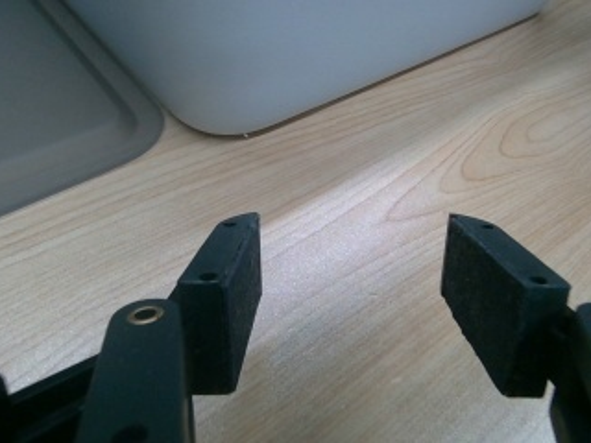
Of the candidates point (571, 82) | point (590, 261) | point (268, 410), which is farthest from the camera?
point (571, 82)

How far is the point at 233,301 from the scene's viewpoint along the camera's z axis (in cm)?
7.5

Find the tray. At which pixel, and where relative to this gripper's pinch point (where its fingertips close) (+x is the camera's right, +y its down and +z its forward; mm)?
[292,56], offset (-16, -71, 41)

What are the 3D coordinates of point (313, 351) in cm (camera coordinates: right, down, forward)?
(0.5, 3.9, 11.9)

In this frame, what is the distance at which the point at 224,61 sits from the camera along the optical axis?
0.459ft

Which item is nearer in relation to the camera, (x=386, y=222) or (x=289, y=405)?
(x=289, y=405)

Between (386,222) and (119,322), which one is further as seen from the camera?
(386,222)

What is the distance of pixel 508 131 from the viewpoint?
19.5cm

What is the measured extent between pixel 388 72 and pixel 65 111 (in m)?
0.152

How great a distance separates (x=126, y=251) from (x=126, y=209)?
1.8 centimetres

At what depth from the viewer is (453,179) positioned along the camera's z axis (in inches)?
6.71

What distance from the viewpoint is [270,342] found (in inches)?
4.73

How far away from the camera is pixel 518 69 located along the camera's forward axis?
0.235m

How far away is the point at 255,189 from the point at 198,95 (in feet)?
0.135

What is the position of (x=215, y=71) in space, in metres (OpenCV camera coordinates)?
(-0.028, -0.053, 0.143)

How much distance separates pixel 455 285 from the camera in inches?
3.56

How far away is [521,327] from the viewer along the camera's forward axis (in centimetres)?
6.6

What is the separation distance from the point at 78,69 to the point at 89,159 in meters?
0.061
